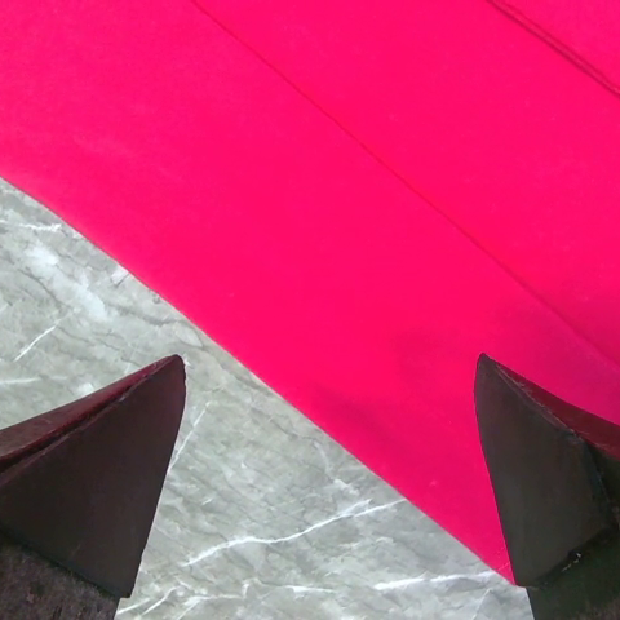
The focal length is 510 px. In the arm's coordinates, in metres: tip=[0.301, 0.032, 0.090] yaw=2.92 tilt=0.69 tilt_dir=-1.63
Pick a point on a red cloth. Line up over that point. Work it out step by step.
Red cloth: at (379, 193)
Spot straight below the gripper: (356, 315)
Offset right in the picture ≈ 0.009 m
Offset up in the picture ≈ 0.052 m
Picture right, in the arm's axes = (cos(yaw), sin(yaw)) = (cos(2.92), sin(2.92)) = (-0.976, 0.220)
Picture up, in the arm's axes = (-sin(yaw), cos(yaw)) = (-0.220, -0.976)
Move = offset right * picture right + offset up * picture up = 0.009 * (-0.976, 0.220) + 0.052 * (-0.220, -0.976) = (-0.020, -0.049) m
Target = tip + move = (0.301, 0.032) + (-0.020, -0.049) = (0.281, -0.017) m
Length of the move = sqrt((-0.020)^2 + (-0.049)^2) = 0.053 m
Lined up before moving (within 0.02 m)? 0.053 >= 0.02, so no
